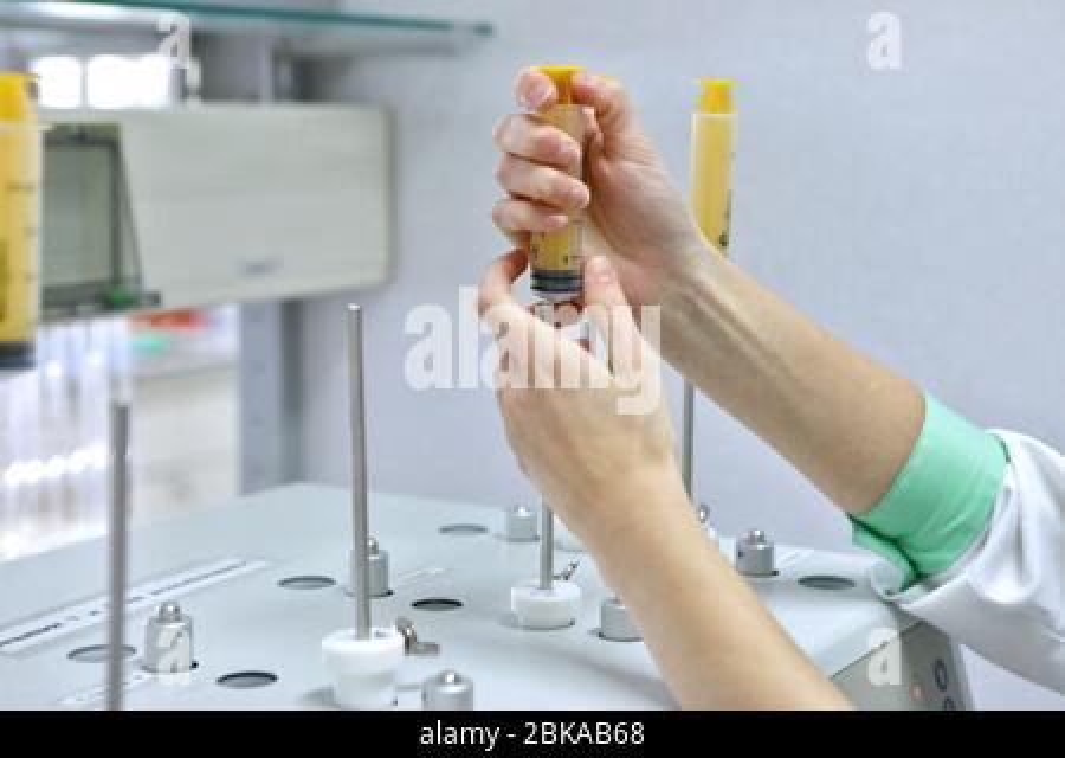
In camera coordinates, the metal rod at pixel (358, 474) has a depth of 107 cm.
In the depth comparison of the green cuff at pixel (936, 496) and the point at (618, 548), the closer one is the point at (618, 548).
The camera is separated from the point at (988, 531) by 125 cm.
The metal rod at pixel (358, 474) lies at a distance from the point at (701, 249) of about 31 cm.
The point at (701, 249) lies at roughly 130 cm from the camera.
In the comparison between the white cylindrical holder at pixel (363, 669) and the point at (983, 259), the closer to the camera is the white cylindrical holder at pixel (363, 669).
